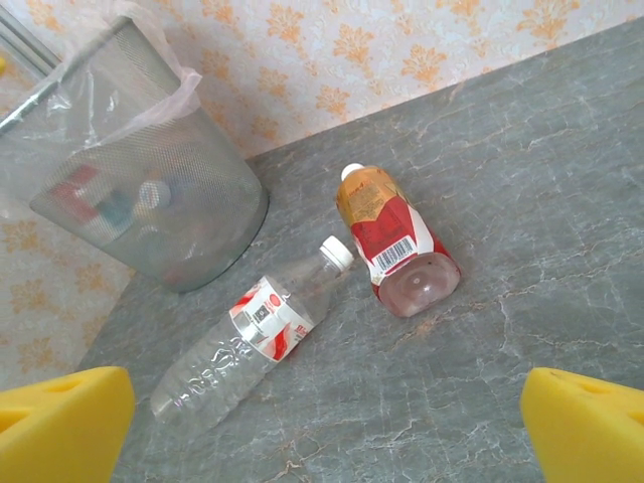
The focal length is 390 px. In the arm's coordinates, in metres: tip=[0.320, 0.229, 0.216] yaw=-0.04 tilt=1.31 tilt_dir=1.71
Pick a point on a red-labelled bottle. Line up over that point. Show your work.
Red-labelled bottle: pixel (415, 272)
Going straight down, the gripper lands: below the image
Offset right in the image ≈ -0.016 m
Offset up in the image ≈ 0.150 m
Image right, in the arm's axes = (cos(yaw), sin(yaw)) = (cos(-0.04), sin(-0.04)) = (0.999, -0.040)
Image up, in the arm's axes = (-sin(yaw), cos(yaw)) = (0.040, 0.999)
Move = offset right × image right + offset up × image up = -0.016 × (0.999, -0.040) + 0.150 × (0.040, 0.999) = (-0.010, 0.150) m
Target = tip + move = (0.320, 0.229) + (-0.010, 0.150) = (0.310, 0.379) m
Length of the move = √((-0.010)² + 0.150²) = 0.150 m
Lined up already (within 0.02 m)? 0.150 ≥ 0.02, so no
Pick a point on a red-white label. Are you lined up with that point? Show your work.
Red-white label: pixel (267, 322)
Going straight down, the gripper lands: below the image
Offset right in the image ≈ -0.149 m
Offset up in the image ≈ 0.150 m
Image right, in the arm's axes = (cos(yaw), sin(yaw)) = (cos(-0.04), sin(-0.04)) = (0.999, -0.040)
Image up, in the arm's axes = (-sin(yaw), cos(yaw)) = (0.040, 0.999)
Move = offset right × image right + offset up × image up = -0.149 × (0.999, -0.040) + 0.150 × (0.040, 0.999) = (-0.143, 0.156) m
Target = tip + move = (0.320, 0.229) + (-0.143, 0.156) = (0.177, 0.385) m
Length of the move = √((-0.143)² + 0.156²) = 0.212 m
Lined up (within 0.02 m)? 0.212 ≥ 0.02, so no
